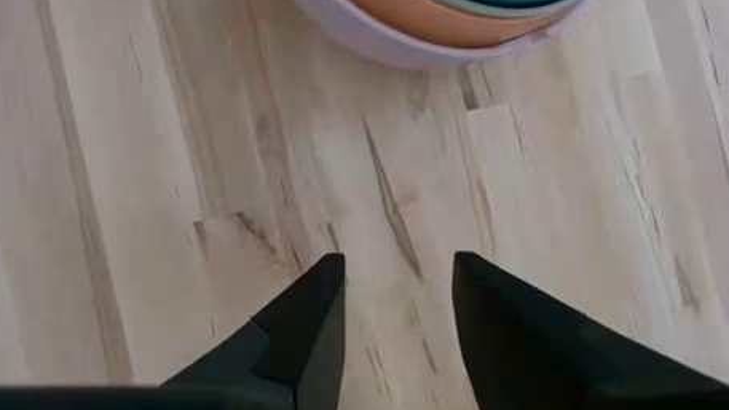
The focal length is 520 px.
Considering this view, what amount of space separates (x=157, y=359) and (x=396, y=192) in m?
0.159

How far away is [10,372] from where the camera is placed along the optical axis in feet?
0.790

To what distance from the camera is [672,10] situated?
1.308ft

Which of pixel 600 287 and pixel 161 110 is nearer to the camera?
pixel 161 110

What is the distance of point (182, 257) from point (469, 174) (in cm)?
17.9

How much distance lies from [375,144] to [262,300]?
111mm

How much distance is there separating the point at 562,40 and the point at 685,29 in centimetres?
12.1

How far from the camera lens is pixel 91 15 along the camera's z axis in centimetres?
25.9

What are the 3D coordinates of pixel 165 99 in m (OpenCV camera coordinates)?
(-0.106, -0.056, 0.270)

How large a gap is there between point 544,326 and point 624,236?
1.100 feet

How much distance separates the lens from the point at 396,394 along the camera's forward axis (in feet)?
1.001

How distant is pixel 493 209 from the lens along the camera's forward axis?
334 mm

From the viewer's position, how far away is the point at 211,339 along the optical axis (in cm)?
27.2

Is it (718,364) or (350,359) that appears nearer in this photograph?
(350,359)

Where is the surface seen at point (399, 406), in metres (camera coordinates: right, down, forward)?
(0.020, 0.116, 0.306)

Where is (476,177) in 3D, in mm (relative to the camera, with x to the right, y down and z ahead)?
(71, -17, 331)

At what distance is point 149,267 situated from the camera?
0.864ft

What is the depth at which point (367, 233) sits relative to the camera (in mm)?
304

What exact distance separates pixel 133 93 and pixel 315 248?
0.128 metres

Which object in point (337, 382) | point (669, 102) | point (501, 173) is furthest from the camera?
point (669, 102)

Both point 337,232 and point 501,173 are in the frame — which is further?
point 501,173

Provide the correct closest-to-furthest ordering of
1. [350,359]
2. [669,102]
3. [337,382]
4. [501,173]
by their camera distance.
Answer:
[337,382], [350,359], [501,173], [669,102]

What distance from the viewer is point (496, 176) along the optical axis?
336 millimetres
